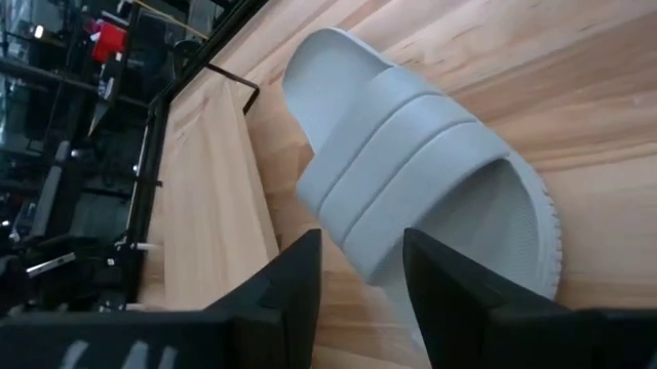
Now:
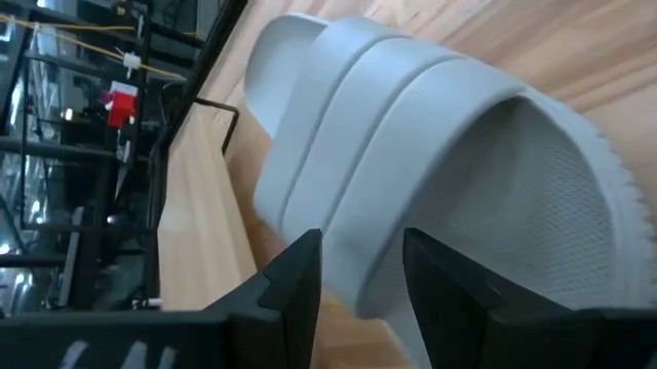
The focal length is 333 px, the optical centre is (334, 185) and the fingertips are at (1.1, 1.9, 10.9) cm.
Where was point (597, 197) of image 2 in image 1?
[535, 232]
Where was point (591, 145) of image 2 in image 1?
[539, 199]
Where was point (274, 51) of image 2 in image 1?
[314, 57]
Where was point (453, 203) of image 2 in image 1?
[445, 216]
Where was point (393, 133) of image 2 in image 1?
[417, 167]
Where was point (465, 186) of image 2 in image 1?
[455, 207]
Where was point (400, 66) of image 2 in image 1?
[432, 121]
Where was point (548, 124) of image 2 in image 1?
[517, 181]
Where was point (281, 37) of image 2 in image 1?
[323, 47]
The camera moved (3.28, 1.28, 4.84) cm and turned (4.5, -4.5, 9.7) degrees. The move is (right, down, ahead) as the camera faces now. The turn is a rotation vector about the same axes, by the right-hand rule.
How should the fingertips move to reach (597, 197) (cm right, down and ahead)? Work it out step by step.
In image 1: (535, 232)
Lens distortion: small
Without the rotation = (535, 232) rotated by (-4.5, 4.5, -9.7) degrees = (583, 223)
Shift in y = 223 - 197 = 26 px
Pixels from centre = 223 - 185 = 38 px
Depth = (focal length * move down - pixels from centre * move ahead) / shift = (333 * 1.28 - 38 * 4.84) / 26 = (426.24 - 183.92) / 26 = 242.32 / 26 = 9.3 cm
Right of the camera: about 7.5 cm
Down from the camera: about 0.3 cm
Offset = (right, down, depth) - fingertips = (7.5, 0.3, 9.3) - (1.1, 1.9, 10.9) = (6.4, -1.6, -1.6) cm
Between the fingers? no
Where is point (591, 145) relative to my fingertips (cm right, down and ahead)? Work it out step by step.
In image 1: (539, 199)
Lens distortion: small
Without the rotation = (539, 199) rotated by (-4.5, 4.5, -9.7) degrees = (579, 188)
Shift in y = 188 - 145 = 43 px
Pixels from centre = 188 - 185 = 3 px
Depth = (focal length * move down - pixels from centre * move ahead) / shift = (333 * 1.28 - 3 * 4.84) / 43 = (426.24 - 14.52) / 43 = 411.72 / 43 = 9.6 cm
Right of the camera = (x - centre x) * depth / focal length = (591 - 334) * 9.6 / 333 = 7.4 cm
Down from the camera = (y - centre y) * depth / focal length = (145 - 185) * 9.6 / 333 = -1.2 cm
Offset = (right, down, depth) - fingertips = (7.4, -1.2, 9.6) - (1.1, 1.9, 10.9) = (6.3, -3.1, -1.3) cm
Between the fingers? no
